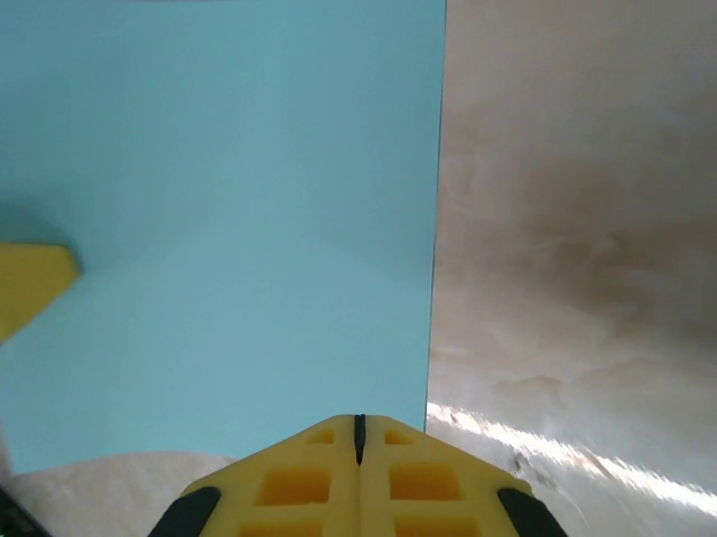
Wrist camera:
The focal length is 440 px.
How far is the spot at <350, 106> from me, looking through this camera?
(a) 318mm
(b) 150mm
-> b
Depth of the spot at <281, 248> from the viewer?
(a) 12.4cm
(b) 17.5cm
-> b
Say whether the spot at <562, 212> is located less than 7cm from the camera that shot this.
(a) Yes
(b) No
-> b
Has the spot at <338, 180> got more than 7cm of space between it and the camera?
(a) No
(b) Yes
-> b
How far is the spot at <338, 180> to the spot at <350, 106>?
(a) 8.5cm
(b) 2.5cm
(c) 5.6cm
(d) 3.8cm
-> b
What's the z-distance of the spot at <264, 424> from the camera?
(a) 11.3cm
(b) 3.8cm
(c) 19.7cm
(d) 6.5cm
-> c
